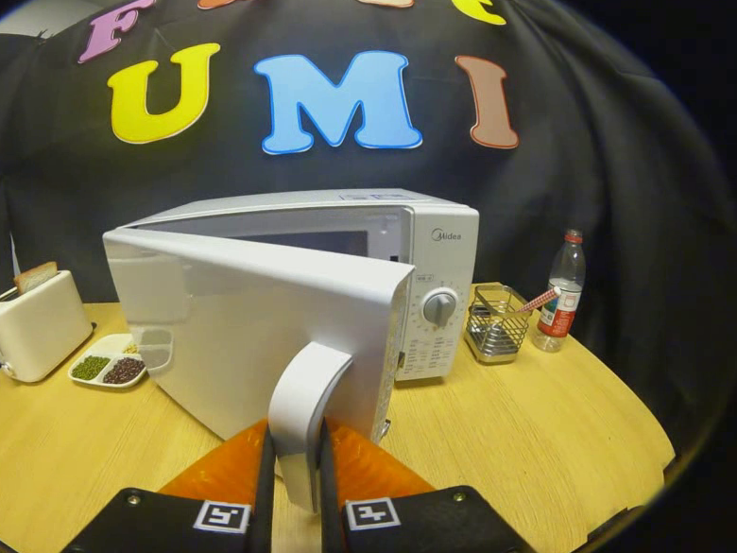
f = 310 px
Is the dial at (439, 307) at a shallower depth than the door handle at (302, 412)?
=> No
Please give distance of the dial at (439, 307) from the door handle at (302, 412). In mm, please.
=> That's roughly 239 millimeters.
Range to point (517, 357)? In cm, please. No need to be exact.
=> Roughly 44 centimeters from the viewpoint.
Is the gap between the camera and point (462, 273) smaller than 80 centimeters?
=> Yes
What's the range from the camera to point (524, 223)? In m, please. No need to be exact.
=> Depth: 0.69 meters.
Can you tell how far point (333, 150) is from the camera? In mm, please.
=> I'd estimate 622 millimeters.
